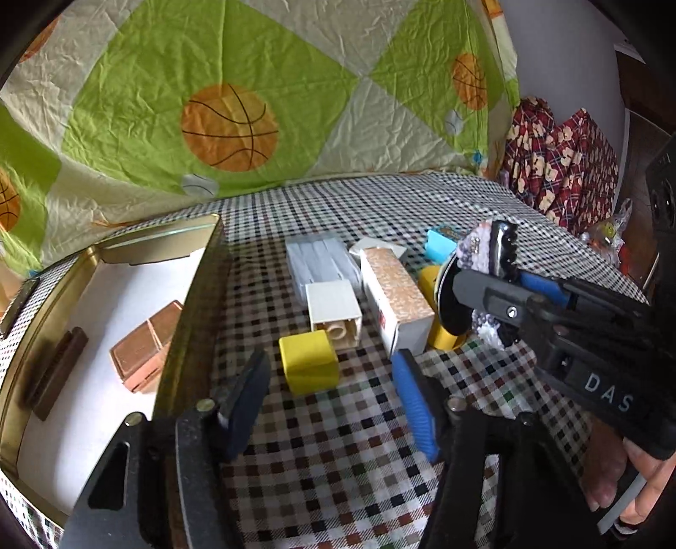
[request] Which one is closer up, point [399, 147] or point [352, 123]?
[reply] Out of point [399, 147] and point [352, 123], closest to the camera is point [352, 123].
[request] Next, the distance between point [318, 346] and point [352, 123]. (Unit: mm)
[reply] Between point [318, 346] and point [352, 123], the distance is 425 mm.
[request] What's the straight distance from point [399, 147] over to point [503, 102]? (Unit: mm)
[reply] The distance separating point [399, 147] and point [503, 102] is roughly 462 mm.
[request] Measure how much further back point [503, 102] is relative to point [309, 271]. (Unit: mm)
[reply] The depth of point [503, 102] exceeds that of point [309, 271] by 273 mm.
[request] Now determine: point [302, 136] or point [318, 346], which is farther from the camera?
[reply] In this photo, of point [302, 136] and point [318, 346], the more distant one is point [302, 136].
[request] How far into the scene is point [271, 333], counting from the camera? (Unit: mm)
[reply] Along the camera's viewing axis, point [271, 333] is 186 mm out.
